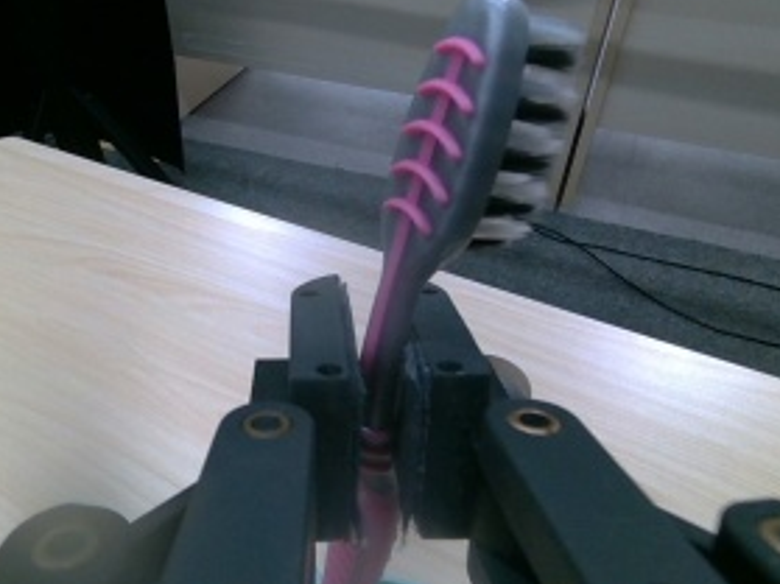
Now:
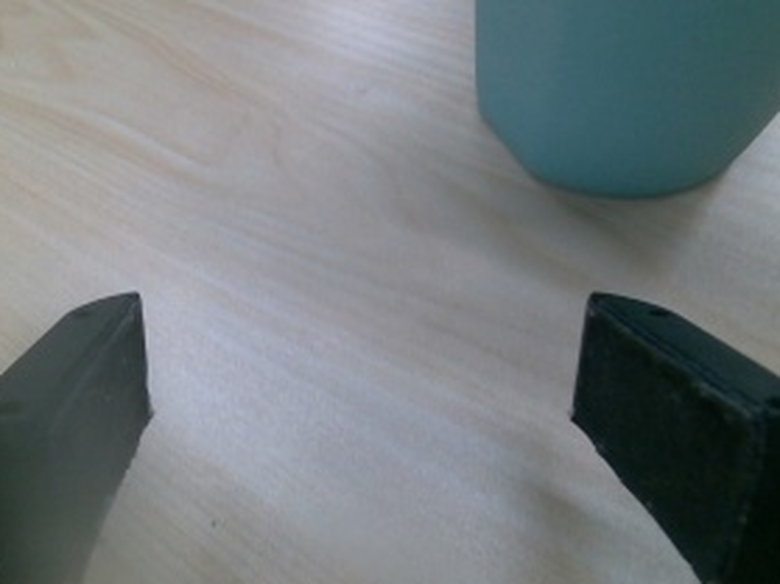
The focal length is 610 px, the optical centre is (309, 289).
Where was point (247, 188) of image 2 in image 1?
out of view
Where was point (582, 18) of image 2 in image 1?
out of view
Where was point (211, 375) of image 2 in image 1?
out of view
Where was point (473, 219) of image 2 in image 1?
out of view
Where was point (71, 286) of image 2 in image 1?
out of view
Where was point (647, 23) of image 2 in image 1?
out of view
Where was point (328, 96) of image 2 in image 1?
out of view
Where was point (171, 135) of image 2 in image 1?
out of view
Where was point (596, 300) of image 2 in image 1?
on the gripper
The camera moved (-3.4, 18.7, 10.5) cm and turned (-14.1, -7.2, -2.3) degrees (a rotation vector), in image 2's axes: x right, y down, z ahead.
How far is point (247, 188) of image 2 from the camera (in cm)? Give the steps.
Match in image 1: out of view, so can't triangulate
Depth ≈ 17.2 cm
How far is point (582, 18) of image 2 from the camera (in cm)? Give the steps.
Match in image 1: out of view, so can't triangulate
Depth ≈ 11.7 cm
